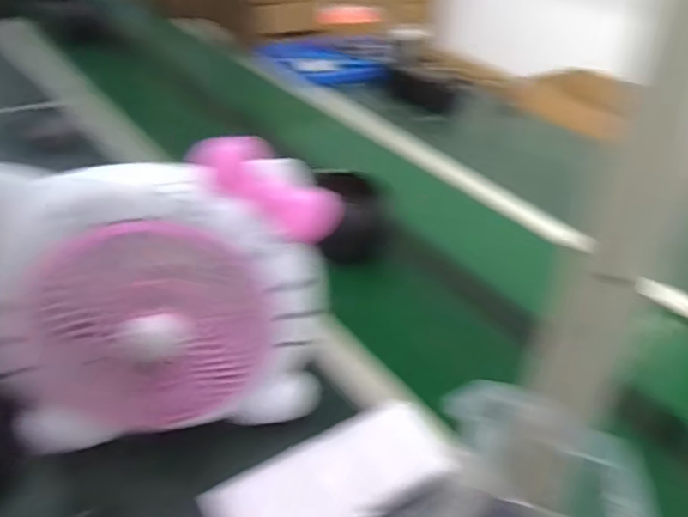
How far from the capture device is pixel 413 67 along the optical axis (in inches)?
57.23

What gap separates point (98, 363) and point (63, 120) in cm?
112.2

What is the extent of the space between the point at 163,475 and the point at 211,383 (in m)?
0.137

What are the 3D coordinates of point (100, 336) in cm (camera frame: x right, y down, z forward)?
(-18.9, 6.2, 48.4)

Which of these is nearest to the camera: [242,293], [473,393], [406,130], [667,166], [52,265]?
[473,393]

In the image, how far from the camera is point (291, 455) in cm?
51.8

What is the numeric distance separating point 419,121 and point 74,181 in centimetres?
110.2

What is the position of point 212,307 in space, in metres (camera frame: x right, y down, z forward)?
(-0.108, 0.042, 0.502)

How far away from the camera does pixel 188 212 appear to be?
0.465 meters

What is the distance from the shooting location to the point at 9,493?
0.530 m

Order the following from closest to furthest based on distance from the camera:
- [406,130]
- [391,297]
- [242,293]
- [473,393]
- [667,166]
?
[473,393] → [242,293] → [391,297] → [667,166] → [406,130]

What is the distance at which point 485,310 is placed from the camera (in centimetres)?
89.7

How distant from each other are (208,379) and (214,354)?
0.093ft

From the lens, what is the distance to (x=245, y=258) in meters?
0.492

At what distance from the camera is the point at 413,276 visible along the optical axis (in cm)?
86.1

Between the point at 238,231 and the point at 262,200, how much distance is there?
0.031 metres

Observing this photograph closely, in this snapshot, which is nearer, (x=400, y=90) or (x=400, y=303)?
(x=400, y=303)

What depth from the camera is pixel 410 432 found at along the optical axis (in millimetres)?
560

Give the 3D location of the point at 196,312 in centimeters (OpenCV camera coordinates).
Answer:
(-12.0, 4.5, 50.0)

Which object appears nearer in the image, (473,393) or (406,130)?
(473,393)

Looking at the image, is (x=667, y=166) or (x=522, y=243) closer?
(x=522, y=243)

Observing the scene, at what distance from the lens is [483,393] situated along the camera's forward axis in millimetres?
406

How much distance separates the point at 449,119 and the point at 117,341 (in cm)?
114.9
